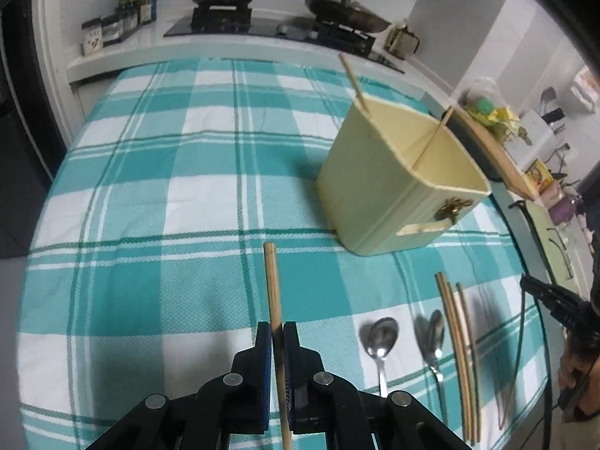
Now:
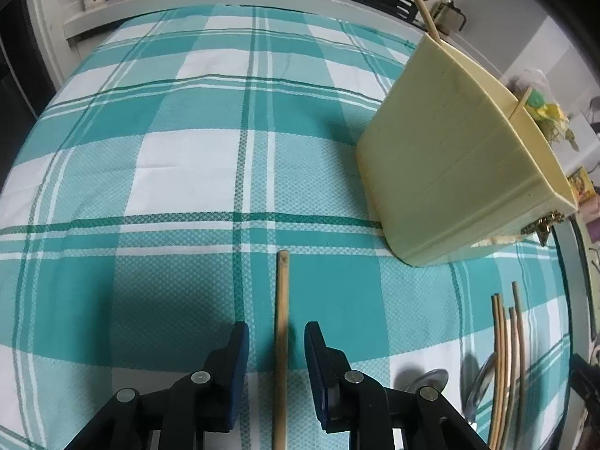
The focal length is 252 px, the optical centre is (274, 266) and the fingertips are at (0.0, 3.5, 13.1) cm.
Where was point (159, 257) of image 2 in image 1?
[192, 260]
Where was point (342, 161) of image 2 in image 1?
[306, 192]
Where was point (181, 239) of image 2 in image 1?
[207, 248]
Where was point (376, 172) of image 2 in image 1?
[329, 197]
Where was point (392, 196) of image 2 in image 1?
[340, 211]
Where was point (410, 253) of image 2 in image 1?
[357, 247]
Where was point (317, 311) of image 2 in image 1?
[297, 288]
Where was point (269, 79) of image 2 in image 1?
[251, 133]
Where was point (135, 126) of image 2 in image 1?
[159, 172]
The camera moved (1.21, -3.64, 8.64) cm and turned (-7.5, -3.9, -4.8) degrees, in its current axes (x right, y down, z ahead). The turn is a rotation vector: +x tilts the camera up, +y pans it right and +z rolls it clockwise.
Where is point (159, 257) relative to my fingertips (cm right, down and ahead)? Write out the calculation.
Same point in image 1: (192, 260)
Lens distortion: too large to triangulate
Depth ≈ 14.4 cm
Right of the camera ≈ -7.1 cm
Down from the camera ≈ -0.5 cm
From the fingertips = (right, down, depth) − fingertips = (-7.1, -0.5, 14.4) − (0.0, 3.5, 13.1) = (-7.1, -4.0, 1.3) cm
Would the fingertips close on that exact spot? no
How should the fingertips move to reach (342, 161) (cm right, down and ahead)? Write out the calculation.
Same point in image 1: (306, 192)
Lens distortion: small
Without the rotation = (306, 192) rotated by (7.5, 3.9, 4.8) degrees = (334, 157)
Shift in x = 334 − 342 = -8 px, too small to triangulate
Depth ≈ 18.9 cm
Right of the camera ≈ 5.6 cm
Down from the camera ≈ -8.6 cm
From the fingertips = (right, down, depth) − fingertips = (5.6, -8.6, 18.9) − (0.0, 3.5, 13.1) = (5.6, -12.1, 5.8) cm
Would the fingertips close on that exact spot? no
